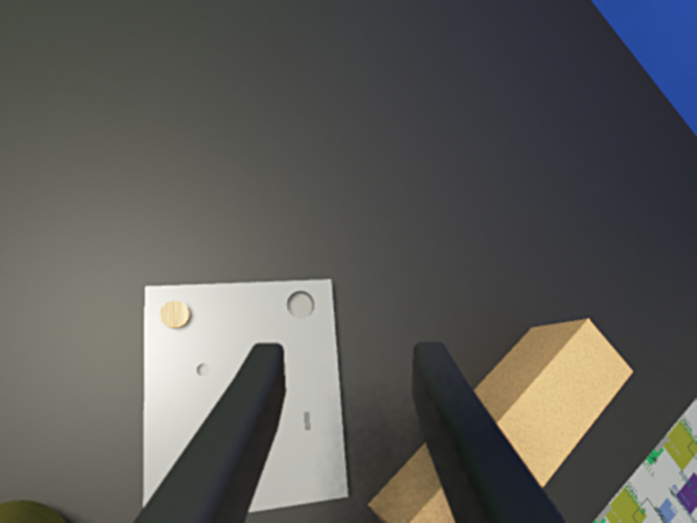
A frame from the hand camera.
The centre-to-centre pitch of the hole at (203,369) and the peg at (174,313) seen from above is 46 millimeters.
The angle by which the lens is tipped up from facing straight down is 19°.
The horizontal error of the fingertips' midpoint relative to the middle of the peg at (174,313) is 88 millimeters.
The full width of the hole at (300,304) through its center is 23 millimeters.
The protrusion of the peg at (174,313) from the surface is 10 millimeters.
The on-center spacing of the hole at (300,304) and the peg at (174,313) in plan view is 97 millimeters.
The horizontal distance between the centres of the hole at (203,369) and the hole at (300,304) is 90 millimeters.
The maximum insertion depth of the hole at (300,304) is 12 millimeters.
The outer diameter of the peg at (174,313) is 21 millimeters.
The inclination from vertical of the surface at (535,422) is 90°.
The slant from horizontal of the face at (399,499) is 90°.
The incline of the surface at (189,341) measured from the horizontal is 0°.
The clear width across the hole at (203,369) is 10 millimeters.
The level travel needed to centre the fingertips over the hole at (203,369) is 54 millimeters.
